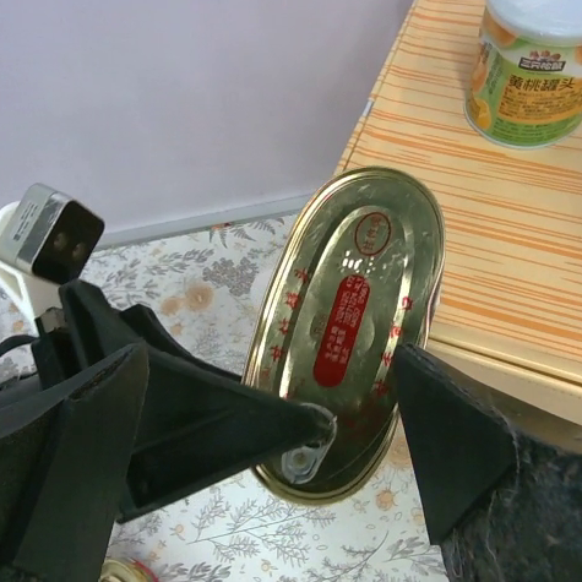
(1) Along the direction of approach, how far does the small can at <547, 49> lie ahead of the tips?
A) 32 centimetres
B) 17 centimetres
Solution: B
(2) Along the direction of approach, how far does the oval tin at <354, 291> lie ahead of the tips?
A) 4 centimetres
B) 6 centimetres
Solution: B
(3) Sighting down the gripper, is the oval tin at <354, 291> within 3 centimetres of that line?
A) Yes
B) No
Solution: B
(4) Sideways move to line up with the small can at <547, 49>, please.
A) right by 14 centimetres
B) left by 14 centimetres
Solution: A
